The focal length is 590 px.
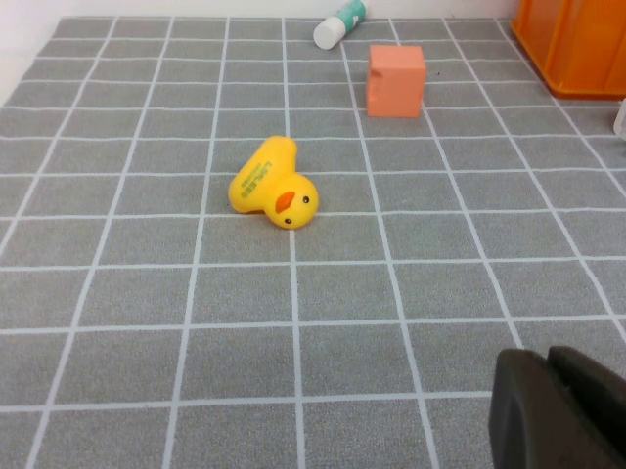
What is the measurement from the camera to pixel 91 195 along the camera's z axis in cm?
34.0

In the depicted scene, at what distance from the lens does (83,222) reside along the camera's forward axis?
12.68 inches

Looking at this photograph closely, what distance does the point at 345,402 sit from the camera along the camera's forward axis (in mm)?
241

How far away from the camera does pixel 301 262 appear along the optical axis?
30.2 centimetres

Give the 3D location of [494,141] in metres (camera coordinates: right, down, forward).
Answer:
(0.121, -0.070, 0.391)

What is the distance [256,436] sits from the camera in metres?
0.230

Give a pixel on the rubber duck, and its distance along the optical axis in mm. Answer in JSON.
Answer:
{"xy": [272, 187], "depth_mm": 308}

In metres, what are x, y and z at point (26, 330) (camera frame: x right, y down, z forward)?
(-0.126, 0.037, 0.267)

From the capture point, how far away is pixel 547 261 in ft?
1.001

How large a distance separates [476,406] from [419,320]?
0.157 ft

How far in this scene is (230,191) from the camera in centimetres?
32.1

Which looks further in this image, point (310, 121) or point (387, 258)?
point (310, 121)

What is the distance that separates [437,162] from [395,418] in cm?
18.7

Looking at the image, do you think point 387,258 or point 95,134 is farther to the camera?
point 95,134

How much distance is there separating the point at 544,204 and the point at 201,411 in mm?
224

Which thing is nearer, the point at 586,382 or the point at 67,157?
the point at 586,382

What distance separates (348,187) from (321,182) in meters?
0.017

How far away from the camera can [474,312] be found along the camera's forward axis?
278 millimetres
